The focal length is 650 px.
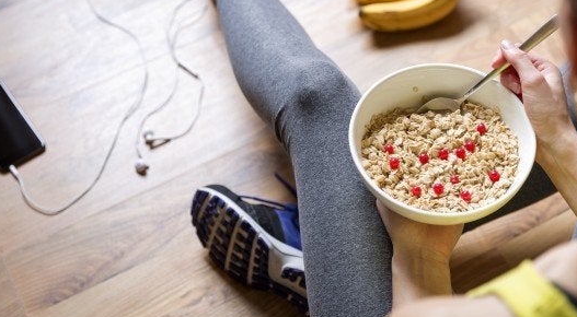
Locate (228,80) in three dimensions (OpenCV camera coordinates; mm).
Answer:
(-127, -166, 1384)

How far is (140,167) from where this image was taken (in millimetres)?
1299

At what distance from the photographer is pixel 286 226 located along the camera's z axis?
118 centimetres

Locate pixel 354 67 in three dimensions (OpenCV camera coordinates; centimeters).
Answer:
(14, -19, 137)

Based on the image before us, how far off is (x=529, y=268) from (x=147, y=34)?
1109 mm

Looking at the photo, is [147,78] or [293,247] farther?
[147,78]

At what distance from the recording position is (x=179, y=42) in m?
1.43

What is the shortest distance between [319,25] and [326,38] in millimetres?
38

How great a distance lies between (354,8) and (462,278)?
63 cm

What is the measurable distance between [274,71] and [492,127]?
0.35 m

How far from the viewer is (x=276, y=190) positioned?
1.28 metres

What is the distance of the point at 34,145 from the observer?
1.34 meters

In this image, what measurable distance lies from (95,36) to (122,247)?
1.63 ft

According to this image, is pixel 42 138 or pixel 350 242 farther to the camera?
pixel 42 138

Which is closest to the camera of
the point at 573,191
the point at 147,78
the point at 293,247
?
the point at 573,191

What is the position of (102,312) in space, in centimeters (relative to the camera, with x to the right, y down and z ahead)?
(-33, 28, 120)

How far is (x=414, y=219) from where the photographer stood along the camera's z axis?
0.83m

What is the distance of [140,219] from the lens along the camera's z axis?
49.9 inches

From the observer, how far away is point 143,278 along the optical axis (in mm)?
1219

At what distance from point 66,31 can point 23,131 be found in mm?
258

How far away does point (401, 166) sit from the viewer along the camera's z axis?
91 cm

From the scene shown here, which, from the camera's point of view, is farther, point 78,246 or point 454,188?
point 78,246

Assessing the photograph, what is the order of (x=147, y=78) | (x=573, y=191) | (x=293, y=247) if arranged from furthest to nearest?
(x=147, y=78), (x=293, y=247), (x=573, y=191)
